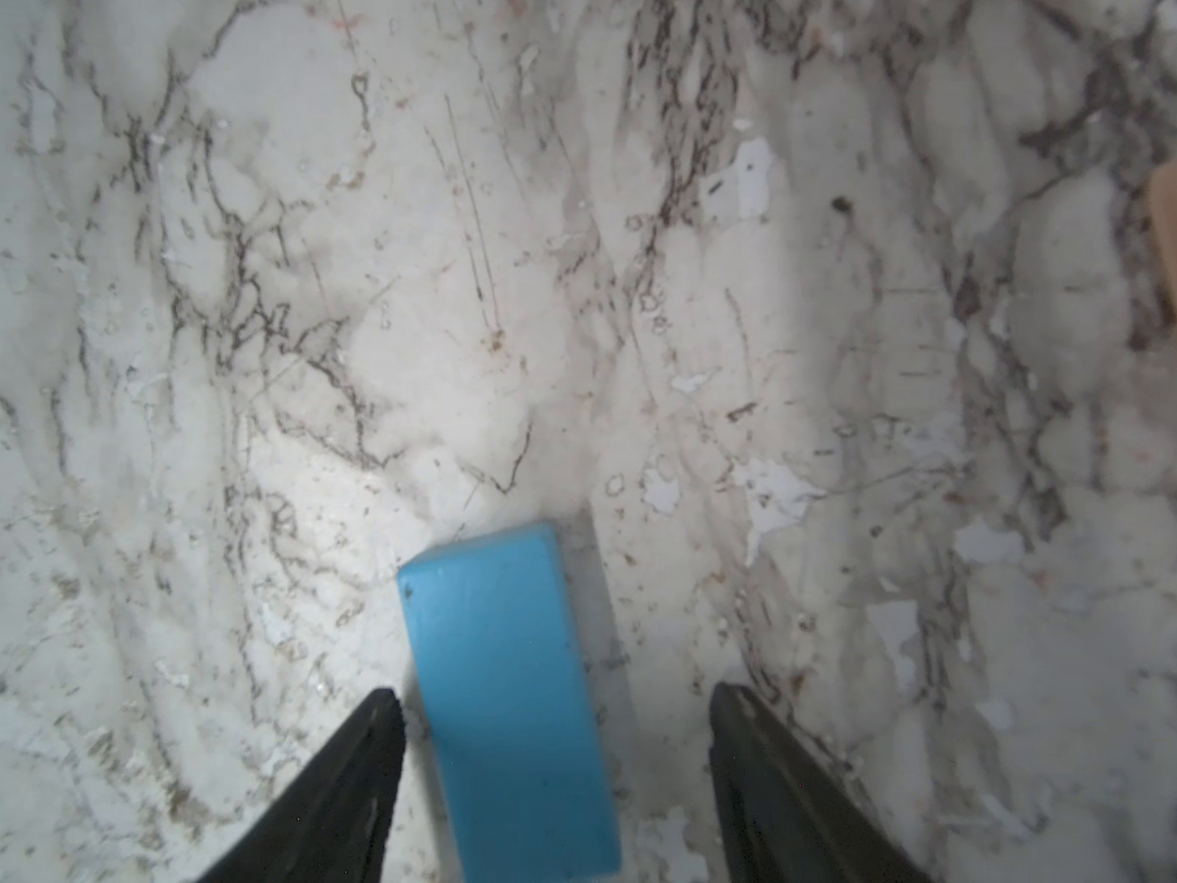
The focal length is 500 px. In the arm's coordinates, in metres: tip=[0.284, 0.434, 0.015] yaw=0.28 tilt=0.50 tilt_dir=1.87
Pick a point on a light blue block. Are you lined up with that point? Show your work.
Light blue block: at (491, 627)
Where the gripper would land: (548, 721)
Offset right in the image ≈ -0.010 m
Offset up in the image ≈ 0.020 m
Image right, in the arm's axes = (cos(yaw), sin(yaw)) = (cos(0.28), sin(0.28)) = (0.961, 0.276)
Image up, in the arm's axes = (-sin(yaw), cos(yaw)) = (-0.276, 0.961)
Move = offset right × image right + offset up × image up = -0.010 × (0.961, 0.276) + 0.020 × (-0.276, 0.961) = (-0.015, 0.016) m
New position = tip + move = (0.284, 0.434) + (-0.015, 0.016) = (0.269, 0.450) m
Distance to move = √((-0.015)² + 0.016²) = 0.022 m
Lined up (within 0.02 m)? 0.022 ≥ 0.02, so no
